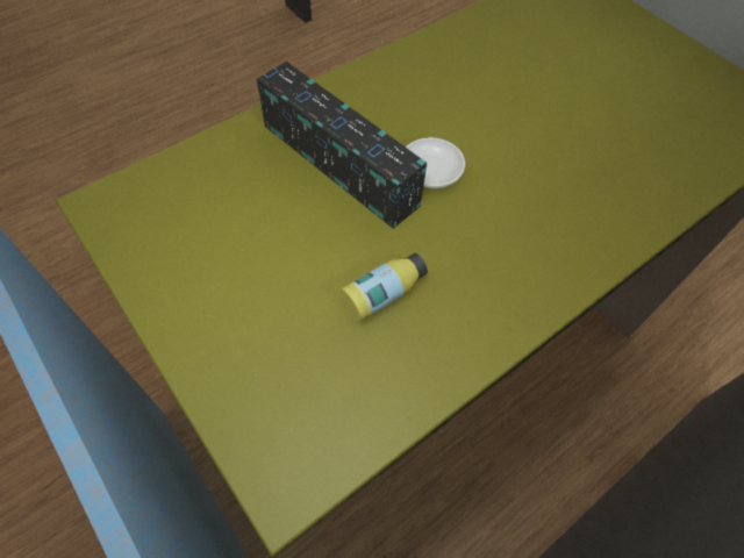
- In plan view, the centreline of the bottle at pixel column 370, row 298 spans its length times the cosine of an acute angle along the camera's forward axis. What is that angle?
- 52°
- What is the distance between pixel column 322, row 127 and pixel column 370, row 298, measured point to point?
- 23.2 centimeters
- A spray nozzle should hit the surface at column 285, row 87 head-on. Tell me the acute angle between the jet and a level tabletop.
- 90°
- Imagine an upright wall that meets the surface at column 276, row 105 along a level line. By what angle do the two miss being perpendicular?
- 90°
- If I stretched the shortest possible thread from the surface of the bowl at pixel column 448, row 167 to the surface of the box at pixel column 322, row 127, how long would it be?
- 1.3 centimeters
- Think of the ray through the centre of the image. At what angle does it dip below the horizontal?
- 59°
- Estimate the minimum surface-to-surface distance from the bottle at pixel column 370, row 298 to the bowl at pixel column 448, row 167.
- 11.4 centimeters
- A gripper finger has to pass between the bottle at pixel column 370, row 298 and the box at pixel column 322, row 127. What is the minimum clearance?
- 5.9 centimeters
